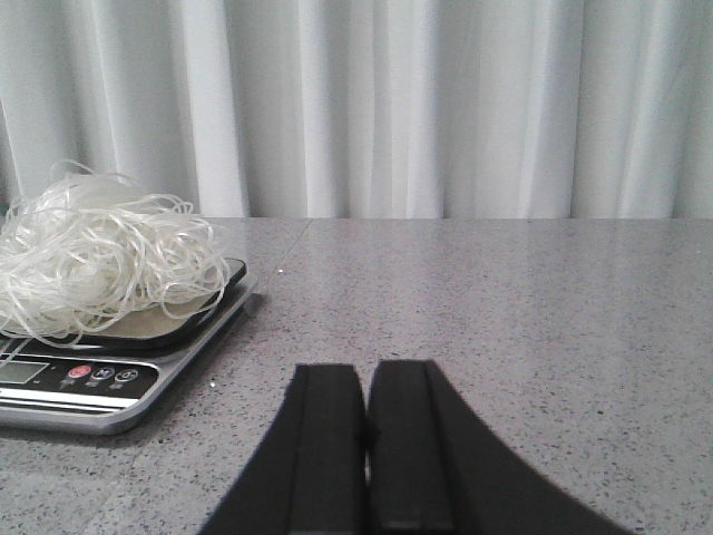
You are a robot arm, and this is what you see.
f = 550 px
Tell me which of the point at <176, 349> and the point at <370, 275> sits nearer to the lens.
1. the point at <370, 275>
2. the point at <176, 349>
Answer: 2.
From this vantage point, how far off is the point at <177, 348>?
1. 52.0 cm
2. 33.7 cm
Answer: 2.
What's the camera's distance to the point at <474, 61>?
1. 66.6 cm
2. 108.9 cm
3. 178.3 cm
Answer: 1.
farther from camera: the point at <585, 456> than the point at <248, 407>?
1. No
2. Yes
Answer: 1.
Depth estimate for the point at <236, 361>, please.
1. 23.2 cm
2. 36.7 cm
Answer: 2.
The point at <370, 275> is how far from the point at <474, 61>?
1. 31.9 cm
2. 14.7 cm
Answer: 1.
